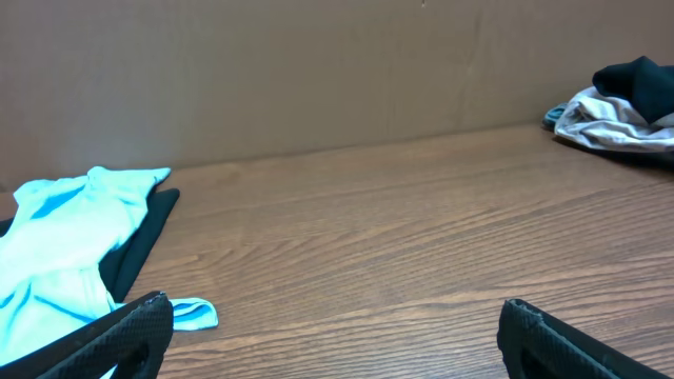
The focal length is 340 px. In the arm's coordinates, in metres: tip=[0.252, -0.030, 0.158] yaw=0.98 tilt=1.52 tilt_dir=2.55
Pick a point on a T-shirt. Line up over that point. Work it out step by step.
T-shirt: at (58, 258)
Where the gripper would land: below the picture
Error right in the picture ~ -0.307 m
Error up in the picture ~ 0.213 m
Picture right, in the arm's axes = (cos(yaw), sin(yaw)) = (cos(0.98), sin(0.98)) = (0.557, 0.830)
Picture up, in the arm's axes = (-sin(yaw), cos(yaw)) = (-0.830, 0.557)
Move = error right * picture right + error up * picture up = -0.307 * (0.557, 0.830) + 0.213 * (-0.830, 0.557) = (-0.348, -0.136) m
Goal = tip + move = (0.252, -0.030) + (-0.348, -0.136) = (-0.096, -0.166) m
Length of the move = sqrt((-0.348)**2 + (-0.136)**2) = 0.374 m
Lined up before the move (within 0.02 m)? 0.374 >= 0.02, so no
